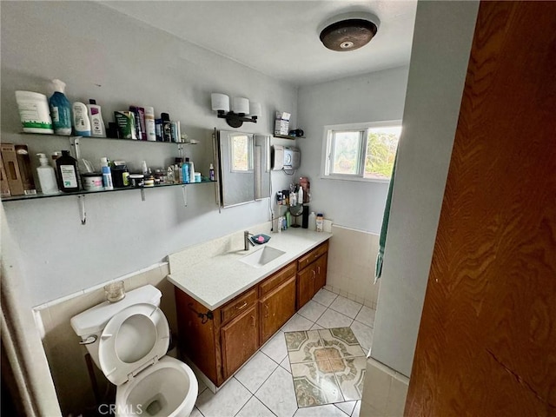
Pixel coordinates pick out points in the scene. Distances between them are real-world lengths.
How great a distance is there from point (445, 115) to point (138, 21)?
1.72 meters

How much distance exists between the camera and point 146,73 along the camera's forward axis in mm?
1366

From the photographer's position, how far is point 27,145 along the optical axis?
1.00 meters

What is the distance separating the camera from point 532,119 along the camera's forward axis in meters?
0.35

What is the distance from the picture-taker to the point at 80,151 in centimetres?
115

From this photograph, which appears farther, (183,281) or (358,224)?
(358,224)

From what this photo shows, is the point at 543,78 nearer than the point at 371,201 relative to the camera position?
Yes

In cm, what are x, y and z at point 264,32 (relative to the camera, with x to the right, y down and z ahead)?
(-9, -116, 141)

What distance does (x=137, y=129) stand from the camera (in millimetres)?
1299

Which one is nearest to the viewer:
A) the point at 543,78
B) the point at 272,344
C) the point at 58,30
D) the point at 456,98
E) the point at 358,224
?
the point at 543,78

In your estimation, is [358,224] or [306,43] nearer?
[306,43]

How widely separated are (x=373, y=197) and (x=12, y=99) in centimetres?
259

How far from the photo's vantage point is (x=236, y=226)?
6.94ft

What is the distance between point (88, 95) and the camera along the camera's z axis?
1160 mm

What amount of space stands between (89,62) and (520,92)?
174 centimetres

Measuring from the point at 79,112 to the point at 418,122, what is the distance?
1492 millimetres

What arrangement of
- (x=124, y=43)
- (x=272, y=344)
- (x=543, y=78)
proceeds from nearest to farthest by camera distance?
(x=543, y=78)
(x=124, y=43)
(x=272, y=344)

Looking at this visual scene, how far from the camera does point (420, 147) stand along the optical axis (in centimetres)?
59

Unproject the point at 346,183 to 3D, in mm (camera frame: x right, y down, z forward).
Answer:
(771, -280, 2404)

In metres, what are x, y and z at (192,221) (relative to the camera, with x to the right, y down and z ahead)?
(-0.70, 0.10, 1.73)

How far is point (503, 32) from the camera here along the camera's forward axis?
0.37 m

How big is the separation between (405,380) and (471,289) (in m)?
0.49

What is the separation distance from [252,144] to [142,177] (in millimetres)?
1022
